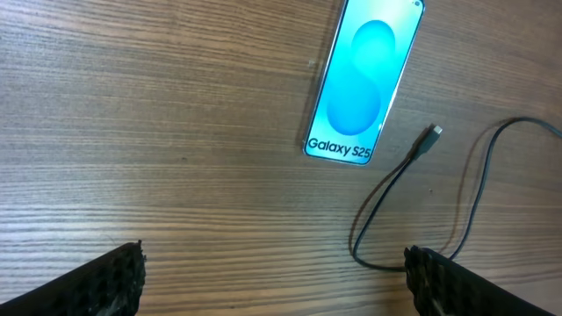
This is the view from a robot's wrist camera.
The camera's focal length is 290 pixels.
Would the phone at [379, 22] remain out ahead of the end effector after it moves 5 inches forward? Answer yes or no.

Yes

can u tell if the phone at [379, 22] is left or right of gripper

Hmm, right.

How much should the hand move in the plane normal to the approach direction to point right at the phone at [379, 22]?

Shift 3.1 inches right and 2.8 inches up.

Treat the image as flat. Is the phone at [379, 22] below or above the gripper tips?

In the image, the phone at [379, 22] is above the gripper tips.

